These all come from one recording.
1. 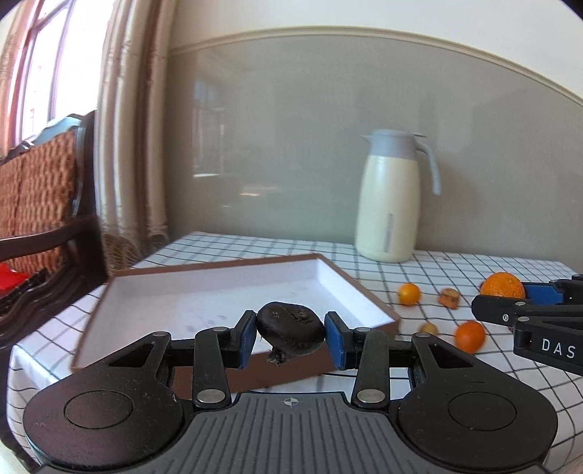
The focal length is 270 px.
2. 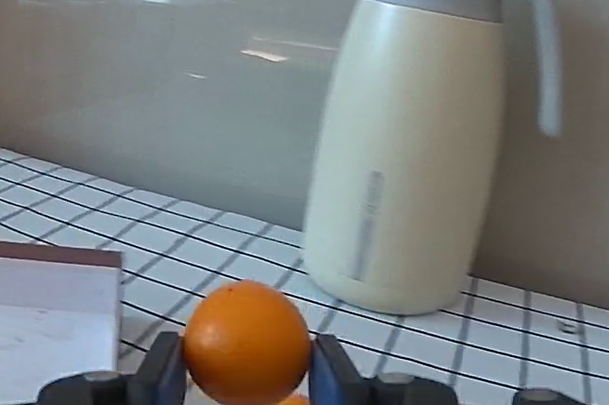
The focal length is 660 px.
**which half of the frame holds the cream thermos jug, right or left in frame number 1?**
Right

